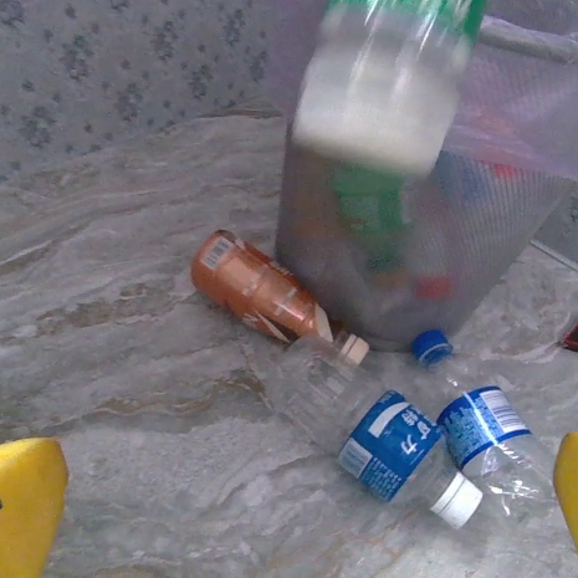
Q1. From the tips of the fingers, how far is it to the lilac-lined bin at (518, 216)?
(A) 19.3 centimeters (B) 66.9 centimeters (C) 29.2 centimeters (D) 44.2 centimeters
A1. (C)

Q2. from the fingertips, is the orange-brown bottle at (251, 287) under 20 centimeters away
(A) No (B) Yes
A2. (A)

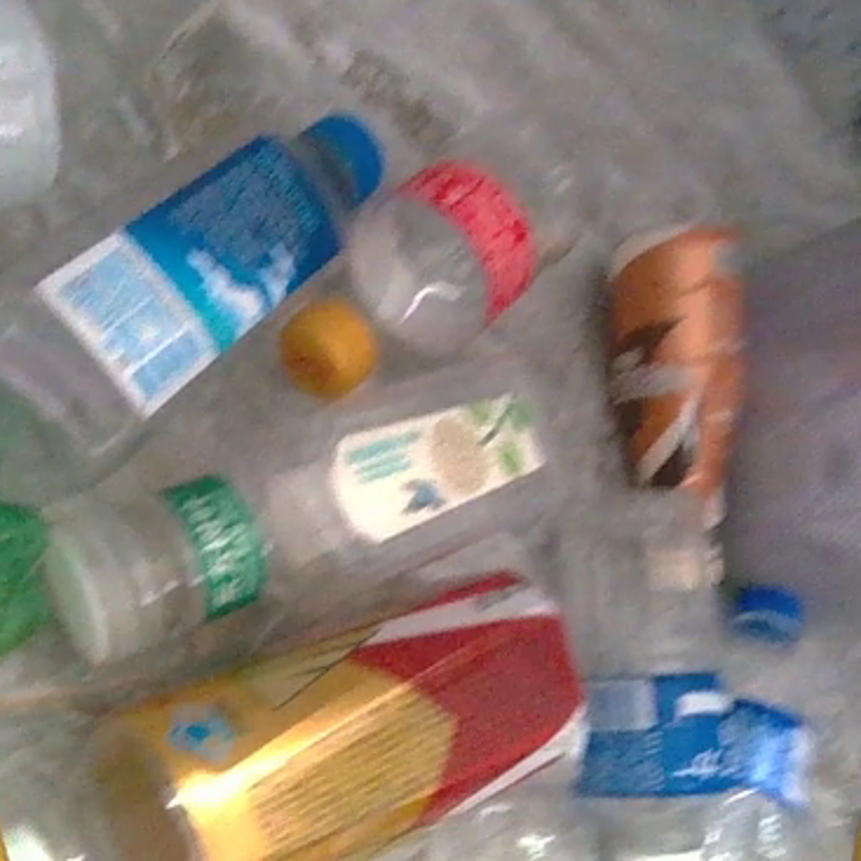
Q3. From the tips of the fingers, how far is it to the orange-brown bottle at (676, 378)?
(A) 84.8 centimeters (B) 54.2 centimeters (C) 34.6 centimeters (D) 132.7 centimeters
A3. (C)

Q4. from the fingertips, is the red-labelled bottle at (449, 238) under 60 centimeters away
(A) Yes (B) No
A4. (A)

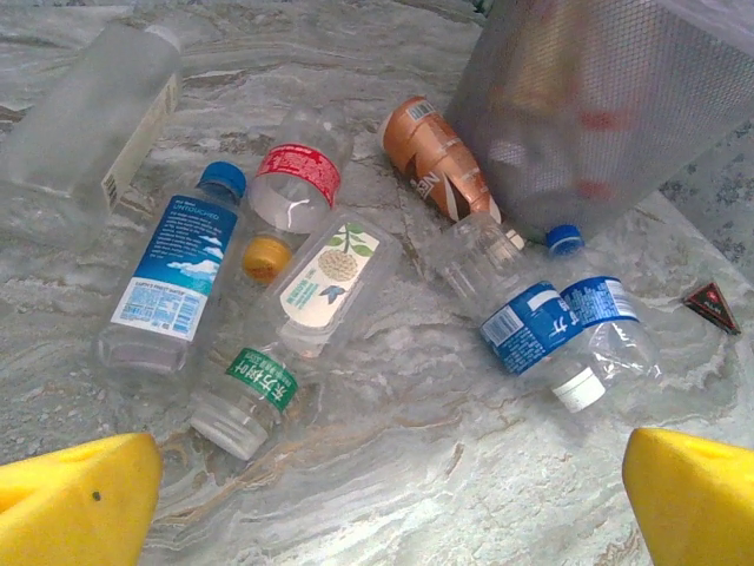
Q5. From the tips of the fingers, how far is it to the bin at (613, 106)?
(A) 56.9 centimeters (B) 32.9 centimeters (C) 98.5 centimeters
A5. (B)

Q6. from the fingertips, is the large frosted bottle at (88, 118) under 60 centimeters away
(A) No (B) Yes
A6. (B)

